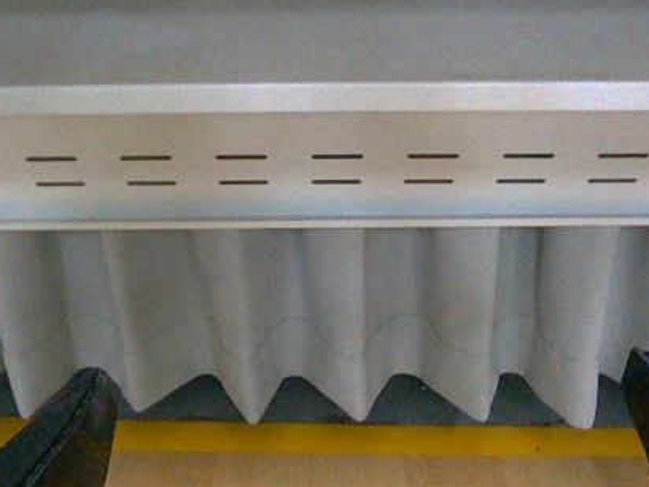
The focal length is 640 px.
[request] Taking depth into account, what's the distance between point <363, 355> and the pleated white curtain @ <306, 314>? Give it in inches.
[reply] 3in
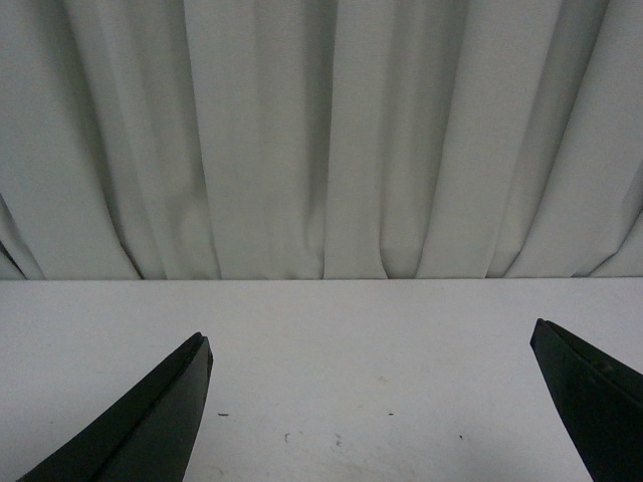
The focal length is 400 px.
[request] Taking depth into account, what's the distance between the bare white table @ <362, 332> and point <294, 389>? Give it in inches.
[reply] 4in
